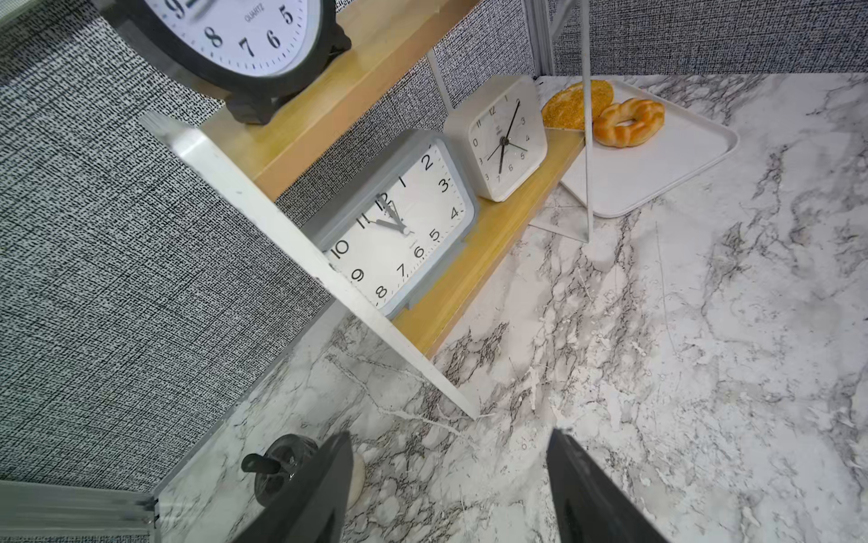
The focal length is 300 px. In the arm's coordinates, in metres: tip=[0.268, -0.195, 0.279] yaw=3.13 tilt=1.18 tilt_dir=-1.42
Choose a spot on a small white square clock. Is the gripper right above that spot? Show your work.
Small white square clock: at (495, 130)
Going straight down, the gripper lands at: (546, 508)
Gap right in the image ≈ 0.034 m, after correcting for the viewing angle (in raw pixels, the point is left of the landing spot)
Gap up in the image ≈ 0.250 m
Image right, in the arm's axes = (cos(yaw), sin(yaw)) = (cos(3.13), sin(3.13)) = (-1.000, 0.012)
Image up, in the arm's axes = (-sin(yaw), cos(yaw)) = (-0.012, -1.000)
Move = gap right * image right + gap up * image up = 0.034 * (-1.000, 0.012) + 0.250 * (-0.012, -1.000) = (-0.037, -0.250) m
Goal = tip + move = (0.268, -0.195) + (-0.037, -0.250) = (0.231, -0.445) m
Distance to move = sqrt((-0.037)^2 + (-0.250)^2) = 0.253 m
Lined up (within 0.02 m)? 0.253 >= 0.02, so no
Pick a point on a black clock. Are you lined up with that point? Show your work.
Black clock: at (248, 51)
Going straight down, the gripper lands at: (546, 508)
Gap right in the image ≈ -0.080 m
Gap up in the image ≈ 0.171 m
Image right, in the arm's axes = (cos(yaw), sin(yaw)) = (cos(3.13), sin(3.13)) = (-1.000, 0.012)
Image up, in the arm's axes = (-sin(yaw), cos(yaw)) = (-0.012, -1.000)
Move = gap right * image right + gap up * image up = -0.080 * (-1.000, 0.012) + 0.171 * (-0.012, -1.000) = (0.078, -0.172) m
Goal = tip + move = (0.268, -0.195) + (0.078, -0.172) = (0.346, -0.367) m
Distance to move = sqrt(0.078^2 + (-0.172)^2) = 0.189 m
Lined up (within 0.02 m)? 0.189 >= 0.02, so no
